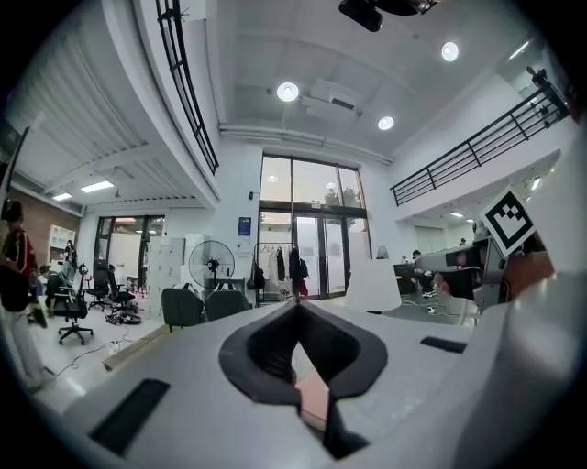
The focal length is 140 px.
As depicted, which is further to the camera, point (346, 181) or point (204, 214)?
point (346, 181)

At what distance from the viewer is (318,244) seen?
3.854 meters

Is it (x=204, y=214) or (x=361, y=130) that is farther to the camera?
(x=361, y=130)

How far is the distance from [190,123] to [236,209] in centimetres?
208.5

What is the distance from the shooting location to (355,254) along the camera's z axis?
405.3 centimetres

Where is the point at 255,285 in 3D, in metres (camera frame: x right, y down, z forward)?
(-0.847, 1.163, 2.820)

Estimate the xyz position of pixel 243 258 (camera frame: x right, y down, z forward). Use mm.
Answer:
(-1173, 623, 3035)

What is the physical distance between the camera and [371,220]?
4221 mm

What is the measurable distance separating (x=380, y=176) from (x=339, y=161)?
1.739 metres

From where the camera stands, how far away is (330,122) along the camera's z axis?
12.712ft

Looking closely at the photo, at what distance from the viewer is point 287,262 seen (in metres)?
3.057

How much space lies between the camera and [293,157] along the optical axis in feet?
14.124

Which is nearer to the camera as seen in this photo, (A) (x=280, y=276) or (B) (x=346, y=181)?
(A) (x=280, y=276)

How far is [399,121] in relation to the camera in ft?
10.683

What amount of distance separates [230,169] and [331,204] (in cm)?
315.1

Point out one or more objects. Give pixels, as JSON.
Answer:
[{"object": "pink box", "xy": [312, 404]}]

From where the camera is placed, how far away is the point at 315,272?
3.659m

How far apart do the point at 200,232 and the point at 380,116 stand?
641.9cm
